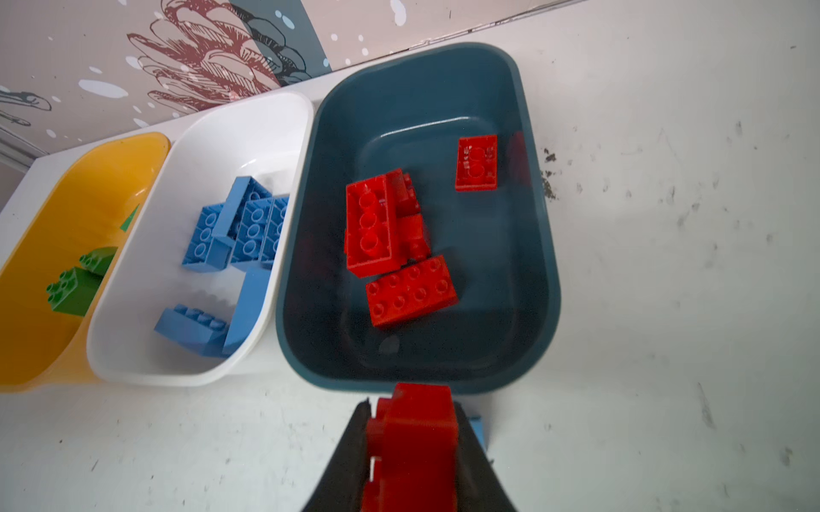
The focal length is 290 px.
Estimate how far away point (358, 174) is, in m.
0.286
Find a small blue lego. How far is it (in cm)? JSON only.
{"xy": [186, 324], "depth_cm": 23.5}
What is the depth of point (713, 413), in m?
0.157
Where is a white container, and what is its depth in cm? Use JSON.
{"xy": [249, 139], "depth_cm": 31.8}
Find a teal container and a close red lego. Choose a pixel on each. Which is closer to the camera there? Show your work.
Teal container: at (394, 118), depth ≈ 28.4 cm
Close red lego: at (476, 166), depth ≈ 23.4 cm
Comparison: 23.4 < 28.4
Closer: close red lego
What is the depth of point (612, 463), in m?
0.160
